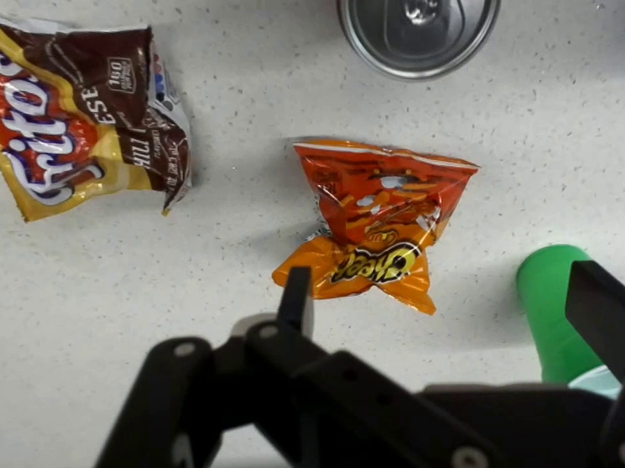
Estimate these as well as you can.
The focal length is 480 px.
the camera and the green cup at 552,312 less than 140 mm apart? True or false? False.
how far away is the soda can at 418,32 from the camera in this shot About 161 mm.
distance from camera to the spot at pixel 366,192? About 276 mm.
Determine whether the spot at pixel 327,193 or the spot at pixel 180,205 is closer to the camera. The spot at pixel 327,193.
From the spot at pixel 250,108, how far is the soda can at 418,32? About 149 mm.
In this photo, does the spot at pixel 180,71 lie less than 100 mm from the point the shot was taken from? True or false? False.
